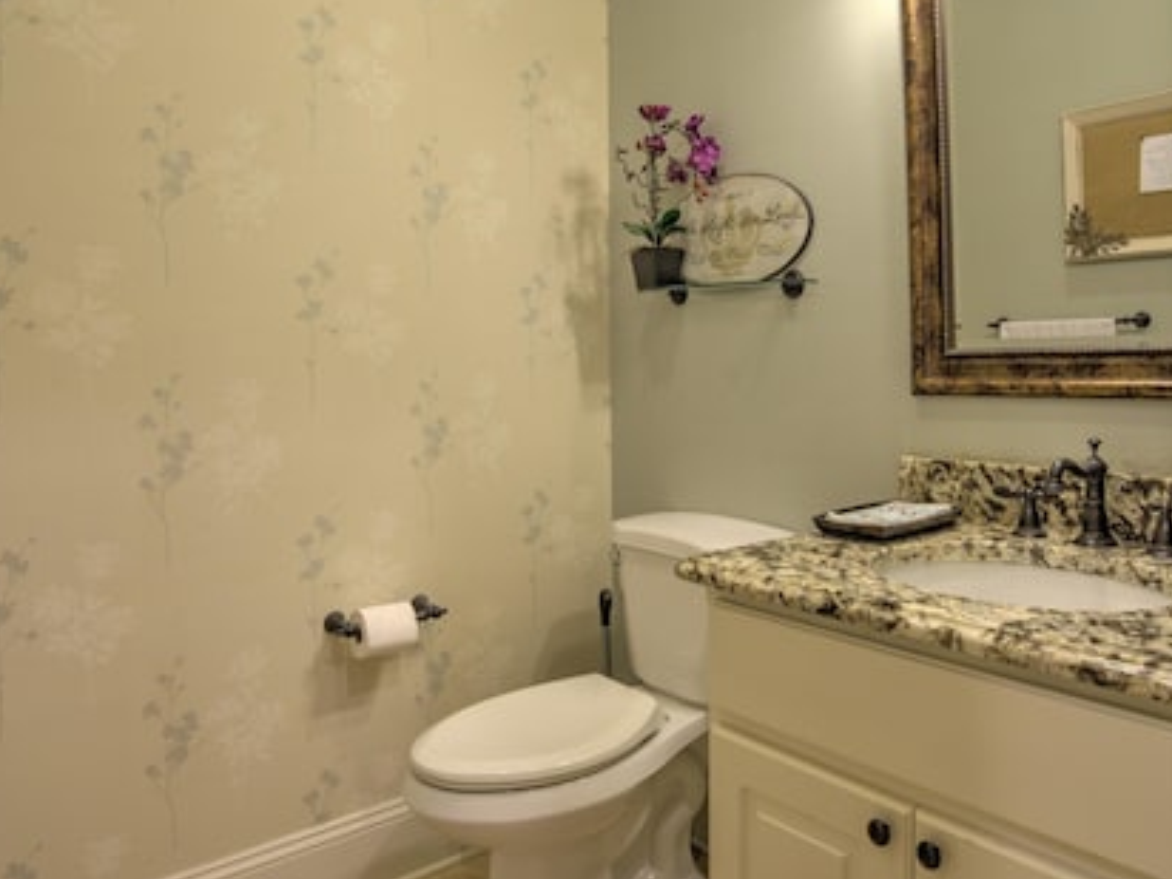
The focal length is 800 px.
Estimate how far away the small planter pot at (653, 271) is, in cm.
192.3
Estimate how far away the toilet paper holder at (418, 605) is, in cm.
172.1
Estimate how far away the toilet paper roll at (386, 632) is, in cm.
171.2
